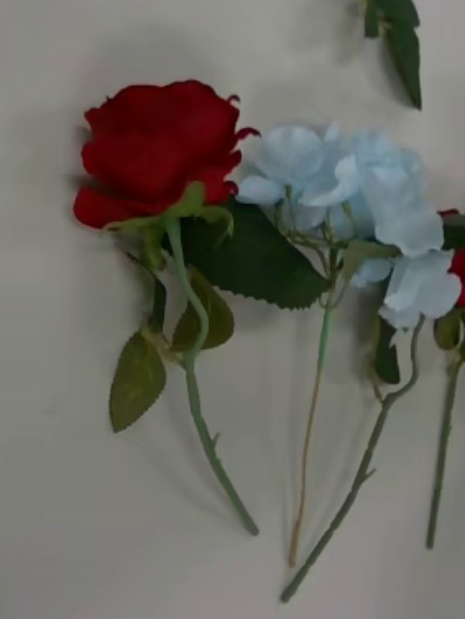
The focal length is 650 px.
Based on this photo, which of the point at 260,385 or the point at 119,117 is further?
the point at 260,385

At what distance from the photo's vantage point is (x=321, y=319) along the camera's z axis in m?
0.467

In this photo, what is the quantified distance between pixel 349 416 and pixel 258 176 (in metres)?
0.207

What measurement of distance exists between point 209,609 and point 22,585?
14.4 cm

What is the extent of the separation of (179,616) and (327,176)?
293 millimetres

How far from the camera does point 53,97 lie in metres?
0.314

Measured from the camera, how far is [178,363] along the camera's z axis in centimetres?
35.8

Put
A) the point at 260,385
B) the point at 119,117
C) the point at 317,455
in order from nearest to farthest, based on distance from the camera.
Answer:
1. the point at 119,117
2. the point at 260,385
3. the point at 317,455

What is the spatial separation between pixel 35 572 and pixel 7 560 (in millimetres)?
19

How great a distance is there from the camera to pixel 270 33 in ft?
1.300

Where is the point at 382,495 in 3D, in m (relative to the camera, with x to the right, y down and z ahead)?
(0.125, 0.155, 0.548)

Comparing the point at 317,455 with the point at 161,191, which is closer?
the point at 161,191

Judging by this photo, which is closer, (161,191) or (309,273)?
(161,191)

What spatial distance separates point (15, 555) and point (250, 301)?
20.0 centimetres

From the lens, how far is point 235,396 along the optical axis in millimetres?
424

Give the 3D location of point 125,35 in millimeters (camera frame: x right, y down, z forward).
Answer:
(-57, -146, 334)

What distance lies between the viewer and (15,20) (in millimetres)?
296

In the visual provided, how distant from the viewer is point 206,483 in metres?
0.419

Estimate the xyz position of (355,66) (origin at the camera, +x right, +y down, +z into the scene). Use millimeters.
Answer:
(87, -173, 450)

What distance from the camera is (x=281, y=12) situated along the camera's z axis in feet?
1.310

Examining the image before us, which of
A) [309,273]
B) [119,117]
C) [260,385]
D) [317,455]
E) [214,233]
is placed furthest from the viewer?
[317,455]

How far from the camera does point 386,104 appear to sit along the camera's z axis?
0.479 metres

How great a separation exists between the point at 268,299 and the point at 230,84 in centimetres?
13.5
